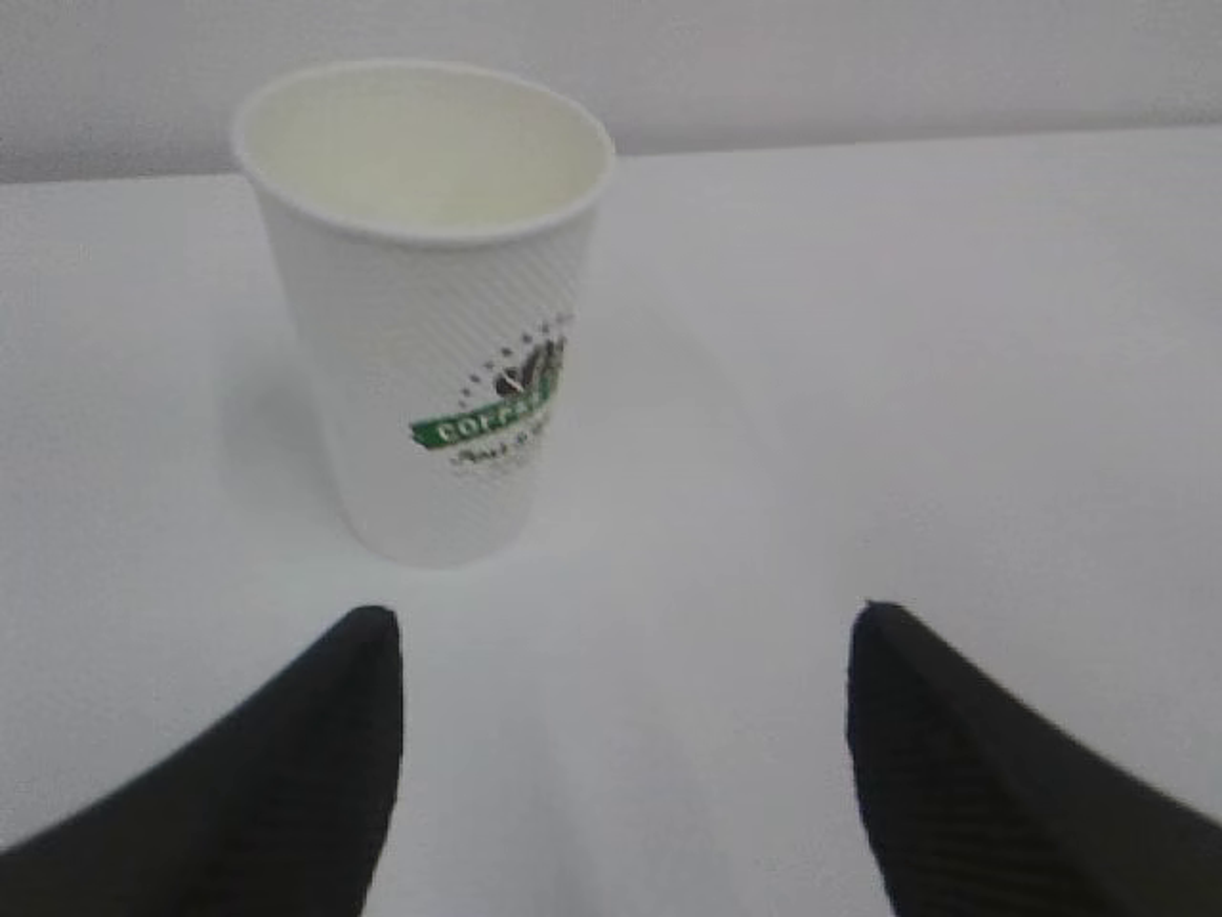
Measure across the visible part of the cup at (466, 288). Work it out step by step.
Real size: about 12.2 cm
Endpoints: (396, 61), (532, 499)
Apparent size = sqrt((532 - 396)^2 + (499 - 61)^2) = 459 px
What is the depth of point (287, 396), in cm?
31.8
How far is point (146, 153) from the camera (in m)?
0.440
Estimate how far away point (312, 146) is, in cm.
23.3
